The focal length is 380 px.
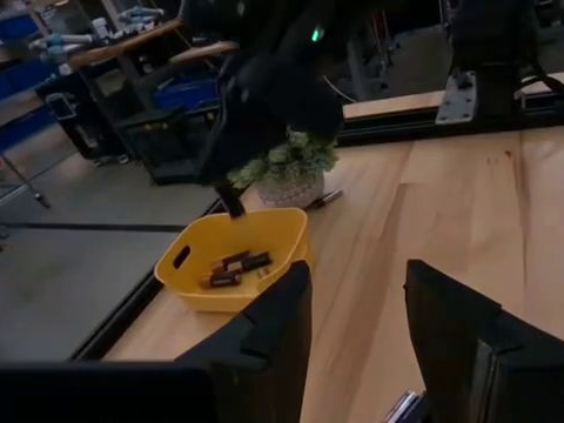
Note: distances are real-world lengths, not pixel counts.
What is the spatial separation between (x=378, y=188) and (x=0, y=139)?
15.927ft

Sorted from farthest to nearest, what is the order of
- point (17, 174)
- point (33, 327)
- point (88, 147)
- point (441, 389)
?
point (88, 147) → point (17, 174) → point (33, 327) → point (441, 389)

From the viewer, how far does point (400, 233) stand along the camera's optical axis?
40.1 centimetres

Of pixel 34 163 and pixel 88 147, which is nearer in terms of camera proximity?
pixel 88 147

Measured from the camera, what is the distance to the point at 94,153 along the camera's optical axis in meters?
4.026

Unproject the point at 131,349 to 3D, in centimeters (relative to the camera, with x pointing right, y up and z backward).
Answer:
(-15.4, -14.2, -40.5)

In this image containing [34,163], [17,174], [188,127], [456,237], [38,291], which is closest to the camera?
[456,237]

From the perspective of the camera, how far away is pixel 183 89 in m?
3.130

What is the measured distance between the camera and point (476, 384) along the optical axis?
0.062 metres

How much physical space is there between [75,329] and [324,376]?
2.002 meters

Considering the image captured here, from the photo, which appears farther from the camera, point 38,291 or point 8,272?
point 8,272

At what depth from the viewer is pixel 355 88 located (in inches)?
112.81

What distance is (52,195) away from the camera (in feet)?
12.635

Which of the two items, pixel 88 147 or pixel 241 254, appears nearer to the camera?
pixel 241 254

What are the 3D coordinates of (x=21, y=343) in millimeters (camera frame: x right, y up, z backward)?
(-1294, -662, -2010)

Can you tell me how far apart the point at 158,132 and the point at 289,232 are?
8.659 ft

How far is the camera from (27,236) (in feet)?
10.479

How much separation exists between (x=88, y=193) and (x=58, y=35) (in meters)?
1.440

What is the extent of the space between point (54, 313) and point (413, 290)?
8.051ft

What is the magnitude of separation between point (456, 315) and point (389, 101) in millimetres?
664

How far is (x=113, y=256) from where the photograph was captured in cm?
243.5

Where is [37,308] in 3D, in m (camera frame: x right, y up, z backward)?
(-1.361, -0.543, -2.241)

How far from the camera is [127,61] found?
3258 millimetres
